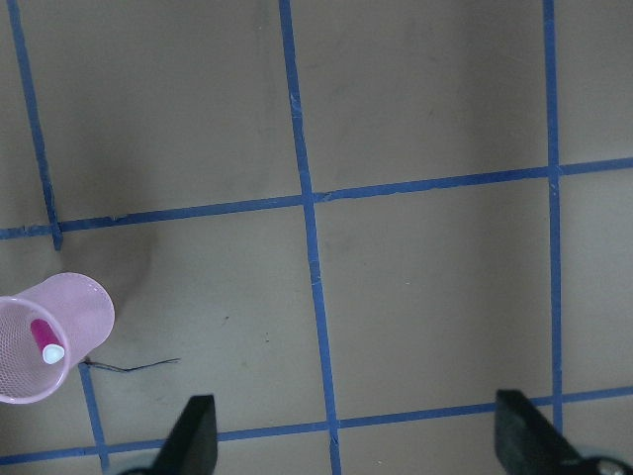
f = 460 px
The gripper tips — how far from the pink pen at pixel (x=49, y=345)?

0.288 metres.

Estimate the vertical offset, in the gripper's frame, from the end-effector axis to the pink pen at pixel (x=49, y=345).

0.045 metres down.

